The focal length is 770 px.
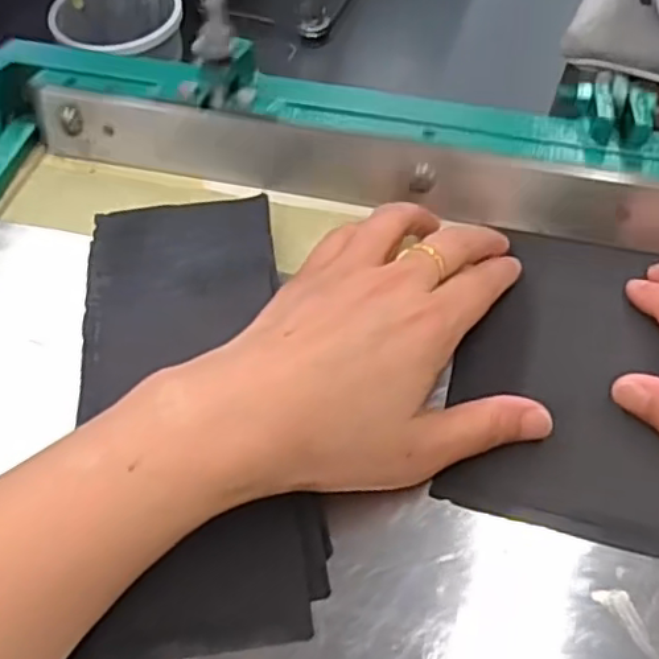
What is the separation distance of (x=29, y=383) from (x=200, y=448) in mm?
177

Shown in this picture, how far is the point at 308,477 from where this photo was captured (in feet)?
0.850

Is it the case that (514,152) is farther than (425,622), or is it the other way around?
(514,152)

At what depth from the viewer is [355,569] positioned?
28.8cm

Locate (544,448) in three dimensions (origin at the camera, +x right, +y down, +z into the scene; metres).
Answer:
(0.083, 0.044, 0.306)

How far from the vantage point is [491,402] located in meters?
0.297

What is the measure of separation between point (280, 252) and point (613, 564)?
0.188 metres

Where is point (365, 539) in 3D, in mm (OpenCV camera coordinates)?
(13, 74, 293)

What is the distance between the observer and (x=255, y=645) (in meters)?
0.274

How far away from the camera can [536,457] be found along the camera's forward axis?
0.305m

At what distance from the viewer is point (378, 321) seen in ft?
0.905

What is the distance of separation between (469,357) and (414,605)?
0.329 feet

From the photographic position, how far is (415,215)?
1.083ft

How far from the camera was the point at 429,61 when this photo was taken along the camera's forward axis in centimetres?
200.5

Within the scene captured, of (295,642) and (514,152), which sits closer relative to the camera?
(295,642)

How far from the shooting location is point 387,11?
6.490ft

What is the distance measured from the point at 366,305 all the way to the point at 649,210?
0.519 feet

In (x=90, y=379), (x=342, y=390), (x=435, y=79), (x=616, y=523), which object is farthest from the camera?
(x=435, y=79)

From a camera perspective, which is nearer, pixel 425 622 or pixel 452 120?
pixel 425 622

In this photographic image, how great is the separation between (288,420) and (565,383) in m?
0.126

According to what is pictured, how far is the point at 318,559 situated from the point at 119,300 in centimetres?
14.2

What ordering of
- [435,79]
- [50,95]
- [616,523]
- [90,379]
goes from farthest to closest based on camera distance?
1. [435,79]
2. [50,95]
3. [90,379]
4. [616,523]

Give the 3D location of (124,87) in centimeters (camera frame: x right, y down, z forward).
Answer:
(-10.5, -12.5, 37.9)
